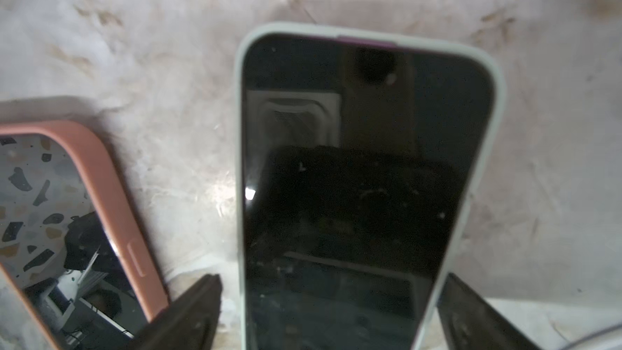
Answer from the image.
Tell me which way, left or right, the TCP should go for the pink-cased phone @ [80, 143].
Left
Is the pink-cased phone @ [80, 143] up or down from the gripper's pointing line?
Up
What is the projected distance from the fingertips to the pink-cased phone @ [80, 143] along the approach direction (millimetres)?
11 millimetres
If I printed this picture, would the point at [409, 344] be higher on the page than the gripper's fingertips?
No
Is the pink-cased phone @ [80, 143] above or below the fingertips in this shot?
Above
